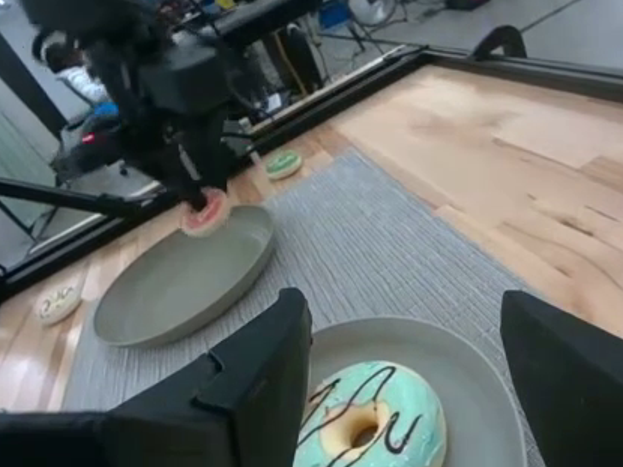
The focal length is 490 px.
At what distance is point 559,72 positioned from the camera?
48.4 centimetres

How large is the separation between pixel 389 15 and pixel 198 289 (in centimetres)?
488.7

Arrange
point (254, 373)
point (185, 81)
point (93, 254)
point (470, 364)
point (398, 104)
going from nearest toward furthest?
point (254, 373)
point (470, 364)
point (185, 81)
point (398, 104)
point (93, 254)

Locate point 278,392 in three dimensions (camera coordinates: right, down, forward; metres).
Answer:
(-0.005, 0.026, 0.079)

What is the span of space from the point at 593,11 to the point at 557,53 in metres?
0.60

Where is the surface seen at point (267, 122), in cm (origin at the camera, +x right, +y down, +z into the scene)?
(-6.8, -17.9, 79.0)

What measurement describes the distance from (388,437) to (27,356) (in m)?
0.47

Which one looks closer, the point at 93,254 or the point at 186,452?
the point at 186,452

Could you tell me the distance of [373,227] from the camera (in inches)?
17.24

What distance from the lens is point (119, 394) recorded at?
0.41m

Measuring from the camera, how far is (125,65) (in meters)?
0.38

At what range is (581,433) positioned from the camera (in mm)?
72

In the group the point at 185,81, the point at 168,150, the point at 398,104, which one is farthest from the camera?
the point at 398,104

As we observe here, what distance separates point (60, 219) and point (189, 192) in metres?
4.03

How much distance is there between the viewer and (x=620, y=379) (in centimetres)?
6.2

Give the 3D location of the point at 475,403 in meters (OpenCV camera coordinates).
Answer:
(0.087, 0.090, 0.252)

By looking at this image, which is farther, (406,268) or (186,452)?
(406,268)

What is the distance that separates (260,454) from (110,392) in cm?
39.3

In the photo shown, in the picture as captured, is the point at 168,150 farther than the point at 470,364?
Yes

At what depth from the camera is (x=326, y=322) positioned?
14.37 inches

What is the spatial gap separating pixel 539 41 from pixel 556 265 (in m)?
3.10

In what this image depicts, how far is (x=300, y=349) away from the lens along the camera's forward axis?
0.09 meters

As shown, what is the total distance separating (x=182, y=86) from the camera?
1.179ft
